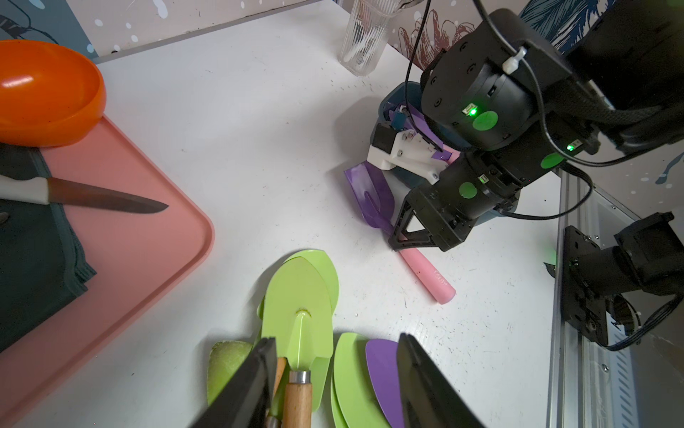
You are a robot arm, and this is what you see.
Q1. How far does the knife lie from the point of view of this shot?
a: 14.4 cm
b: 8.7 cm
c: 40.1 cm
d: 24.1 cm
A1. d

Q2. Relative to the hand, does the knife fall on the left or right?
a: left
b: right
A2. a

